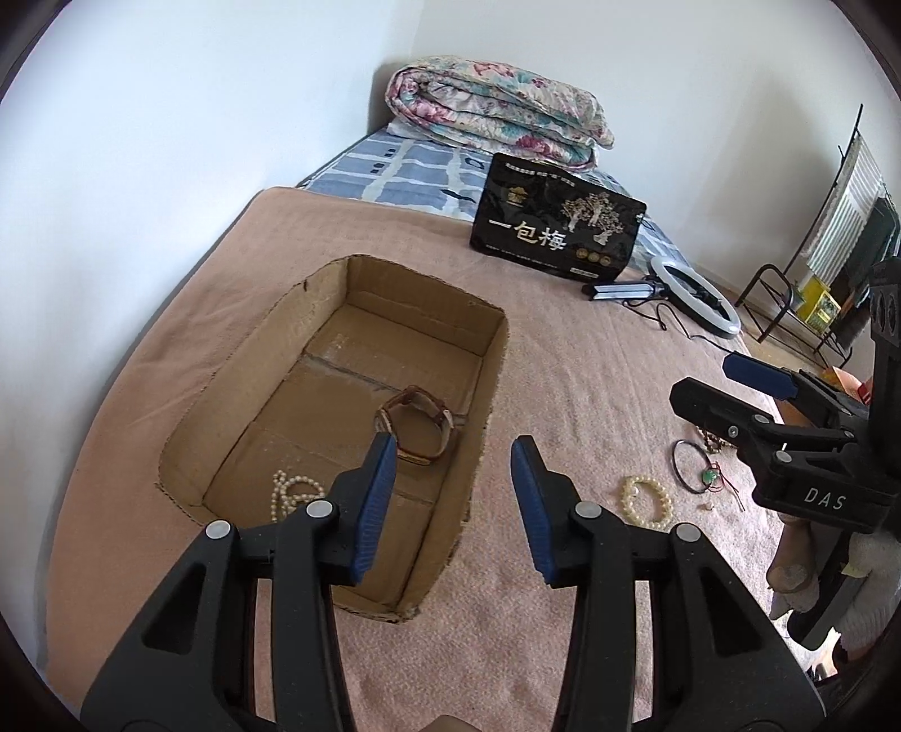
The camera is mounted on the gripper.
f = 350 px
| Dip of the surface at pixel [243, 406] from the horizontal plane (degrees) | 79 |
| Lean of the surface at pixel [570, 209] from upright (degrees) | 5 |
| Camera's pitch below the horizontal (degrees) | 48 |
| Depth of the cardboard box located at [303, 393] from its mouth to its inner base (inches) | 2 |
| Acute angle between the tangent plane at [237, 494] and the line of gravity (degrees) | 89 |
